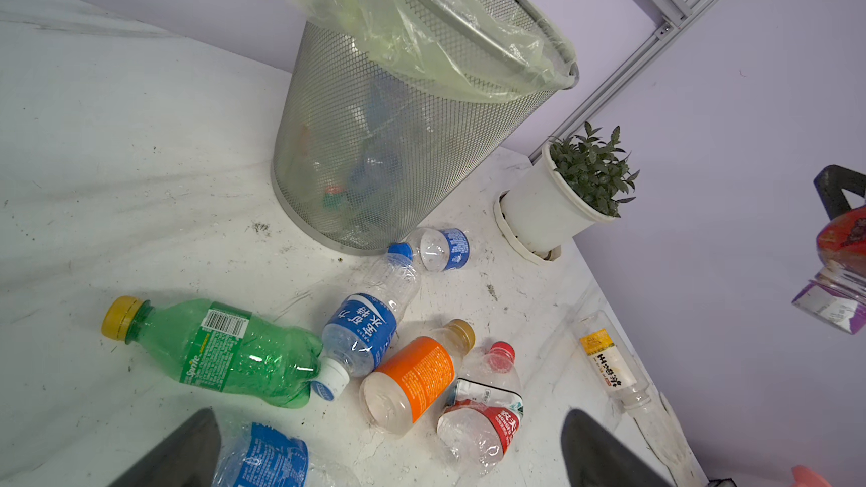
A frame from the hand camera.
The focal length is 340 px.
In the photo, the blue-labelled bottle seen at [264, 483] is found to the left of the gripper.
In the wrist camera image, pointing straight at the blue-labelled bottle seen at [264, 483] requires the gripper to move down.
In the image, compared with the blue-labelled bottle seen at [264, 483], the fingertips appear higher.
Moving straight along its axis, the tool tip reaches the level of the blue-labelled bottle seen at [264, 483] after 7.1 centimeters.
